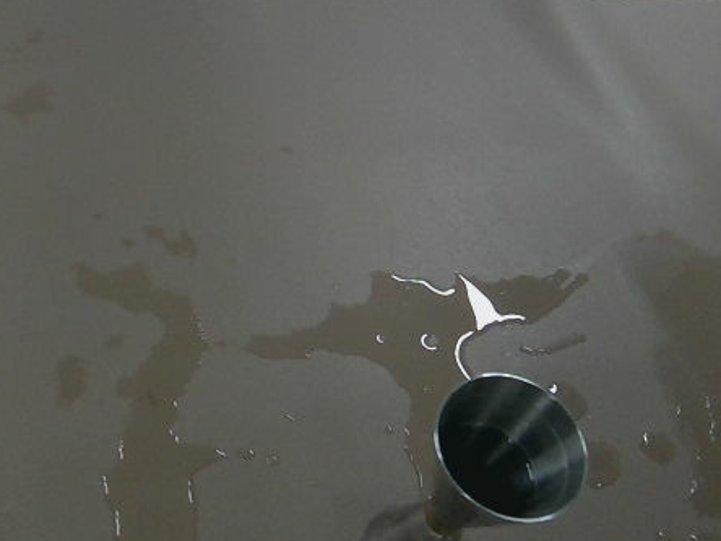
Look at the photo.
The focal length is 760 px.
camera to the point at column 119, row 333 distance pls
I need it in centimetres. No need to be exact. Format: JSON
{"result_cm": 35}
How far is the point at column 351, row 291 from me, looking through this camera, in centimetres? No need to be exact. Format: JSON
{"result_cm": 39}
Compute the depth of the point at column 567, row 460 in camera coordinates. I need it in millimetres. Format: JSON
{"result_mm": 235}
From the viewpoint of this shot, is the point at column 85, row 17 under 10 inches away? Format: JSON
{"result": false}
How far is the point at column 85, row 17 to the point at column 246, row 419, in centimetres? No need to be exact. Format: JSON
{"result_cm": 29}
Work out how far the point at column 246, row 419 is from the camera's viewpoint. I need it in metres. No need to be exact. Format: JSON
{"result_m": 0.34}
